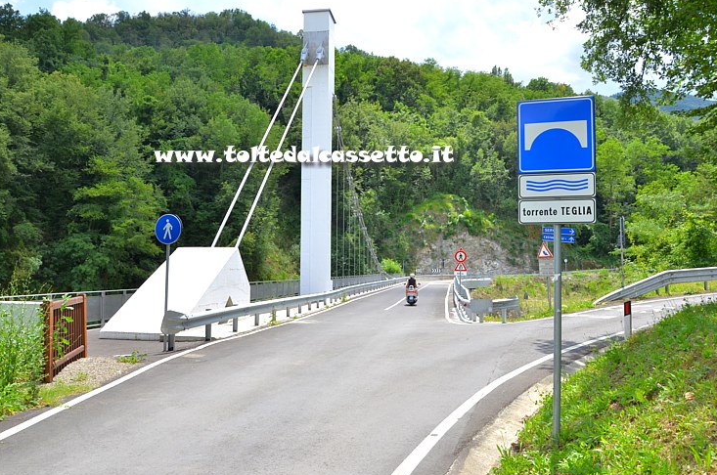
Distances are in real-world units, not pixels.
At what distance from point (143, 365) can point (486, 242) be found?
72910mm

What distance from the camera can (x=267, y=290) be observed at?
30.6 metres

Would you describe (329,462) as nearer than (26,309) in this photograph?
Yes

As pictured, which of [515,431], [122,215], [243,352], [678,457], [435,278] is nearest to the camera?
[678,457]

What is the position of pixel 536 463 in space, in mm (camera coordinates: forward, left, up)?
(4236, -1337, -1700)

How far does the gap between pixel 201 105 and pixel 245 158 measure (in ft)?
33.3

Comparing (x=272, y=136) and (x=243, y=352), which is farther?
(x=272, y=136)

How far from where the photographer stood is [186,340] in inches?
485

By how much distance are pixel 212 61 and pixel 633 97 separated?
7422cm

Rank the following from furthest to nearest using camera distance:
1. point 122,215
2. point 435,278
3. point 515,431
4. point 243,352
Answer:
point 435,278 > point 122,215 > point 243,352 > point 515,431

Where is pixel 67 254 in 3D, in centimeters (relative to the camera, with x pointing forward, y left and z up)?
(3511, 1815, -107)

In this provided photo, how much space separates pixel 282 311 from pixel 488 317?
8.11 metres

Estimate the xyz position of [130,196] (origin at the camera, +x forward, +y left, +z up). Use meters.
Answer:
(36.80, 14.92, 2.66)

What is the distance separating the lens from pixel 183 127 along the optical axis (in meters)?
50.2

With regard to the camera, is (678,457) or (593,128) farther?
(593,128)

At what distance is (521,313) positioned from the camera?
31.5 m

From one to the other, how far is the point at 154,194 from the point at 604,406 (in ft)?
135

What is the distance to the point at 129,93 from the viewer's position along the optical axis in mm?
50806

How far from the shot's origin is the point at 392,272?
6771 cm

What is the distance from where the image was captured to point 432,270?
250 ft

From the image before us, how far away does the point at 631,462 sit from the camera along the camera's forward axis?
11.9ft

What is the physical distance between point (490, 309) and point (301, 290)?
10.8 m

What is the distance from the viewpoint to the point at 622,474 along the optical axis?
11.5 feet
